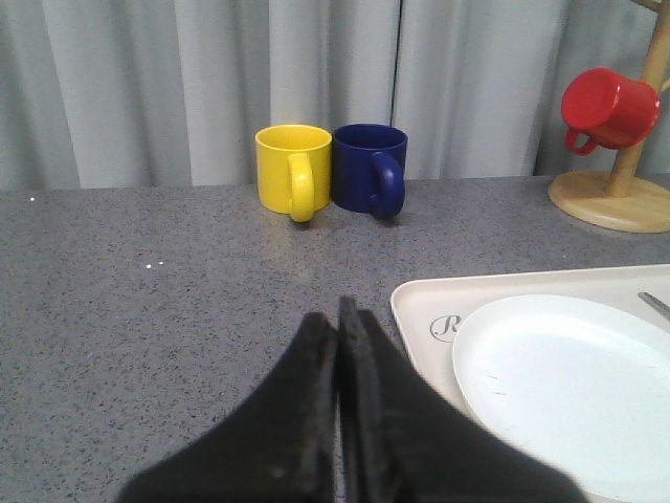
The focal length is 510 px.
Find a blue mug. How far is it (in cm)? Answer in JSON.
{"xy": [369, 151], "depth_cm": 56.7}
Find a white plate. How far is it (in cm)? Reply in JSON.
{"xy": [563, 376], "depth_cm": 38.1}
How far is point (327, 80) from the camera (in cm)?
63.5
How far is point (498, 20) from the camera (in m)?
0.601
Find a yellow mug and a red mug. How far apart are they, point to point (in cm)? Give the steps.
Yellow mug: at (291, 151), depth ~ 56.1 cm
Red mug: at (615, 109), depth ~ 50.5 cm
Difference across the image ~ 32.2 cm
Depth difference = 56.1 - 50.5 = 5.6 cm
Straight-line distance = sqrt(difference across the image**2 + depth difference**2) = sqrt(32.2**2 + 5.6**2) = 32.7 cm
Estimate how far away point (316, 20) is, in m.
0.586
